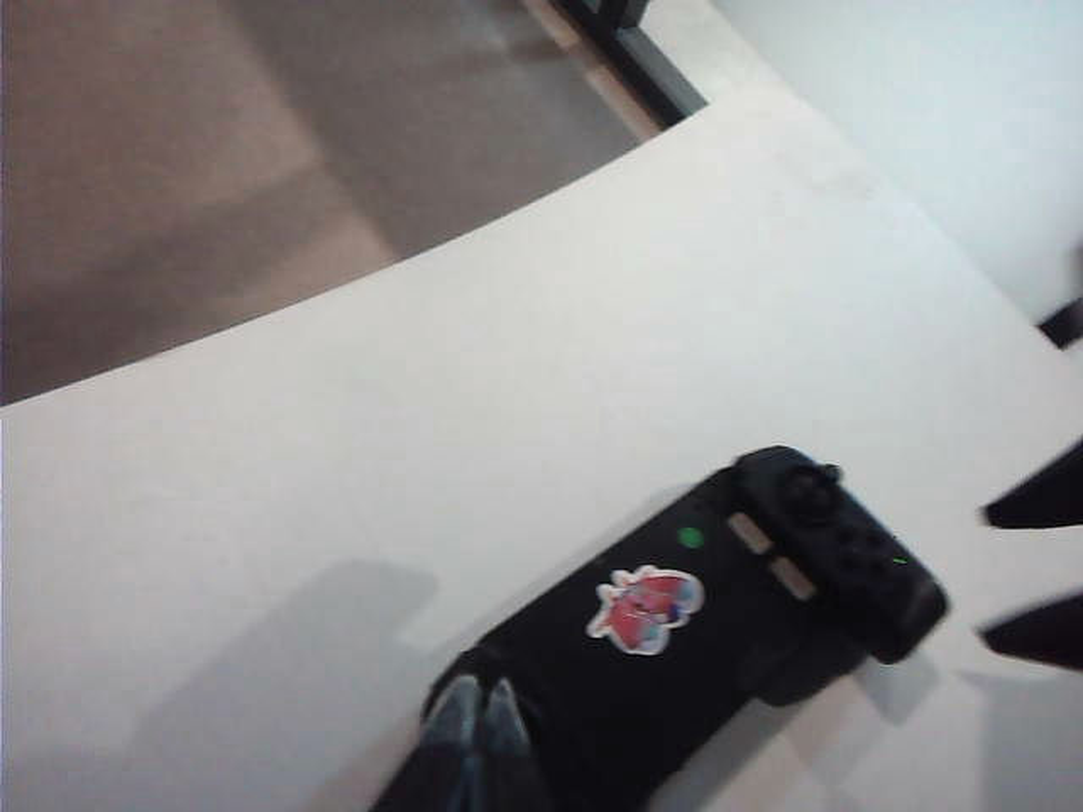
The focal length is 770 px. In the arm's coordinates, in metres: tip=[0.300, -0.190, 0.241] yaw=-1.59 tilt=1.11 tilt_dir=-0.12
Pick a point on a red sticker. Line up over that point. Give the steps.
Red sticker: pixel (643, 606)
Spot straight below the gripper: below the picture
Error right in the picture ≈ 0.085 m
Error up in the picture ≈ 0.086 m
Picture right, in the arm's axes = (cos(yaw), sin(yaw)) = (cos(-1.59), sin(-1.59)) = (-0.019, -1.000)
Picture up, in the arm's axes = (-sin(yaw), cos(yaw)) = (1.000, -0.019)
Move = error right * picture right + error up * picture up = 0.085 * (-0.019, -1.000) + 0.086 * (1.000, -0.019) = (0.084, -0.087) m
Target = tip + move = (0.300, -0.190) + (0.084, -0.087) = (0.384, -0.277) m
Length of the move = sqrt(0.084^2 + (-0.087)^2) = 0.121 m
Lined up before the move (within 0.02 m)? 0.121 >= 0.02, so no
